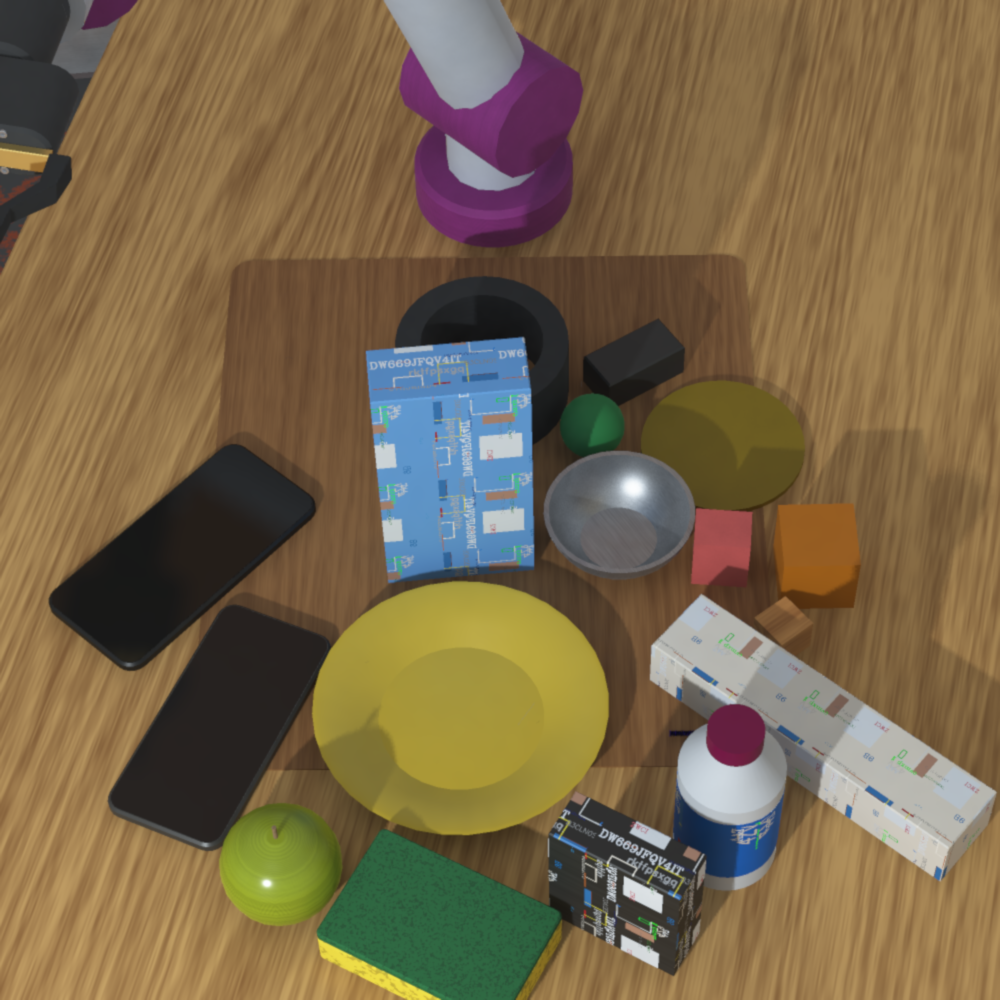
How far is the cube at 785,626 located from the phone at 181,556?
Options: 0.8 feet | 1.2 feet
1.2 feet

What's the distance between point 366,929 and the block at 634,363?
Options: 0.8 feet | 1.4 feet | 0.4 feet
1.4 feet

Less than 3 feet between the lens and the block at 634,363?
Options: No | Yes
No

How far away from the viewer does the bowl at 619,514 sit?
Options: 9.4 feet | 17.8 feet | 33.9 feet | 4.9 feet
4.9 feet

Depth to the cube at 785,626, please.
Options: 16.6 feet | 8.8 feet | 4.7 feet
4.7 feet

Give the depth of the phone at 181,556 relative to the camera.
Options: 4.9 feet | 7.9 feet
4.9 feet

Which is further off, point 628,854 or point 684,497?
Options: point 628,854 | point 684,497
point 684,497

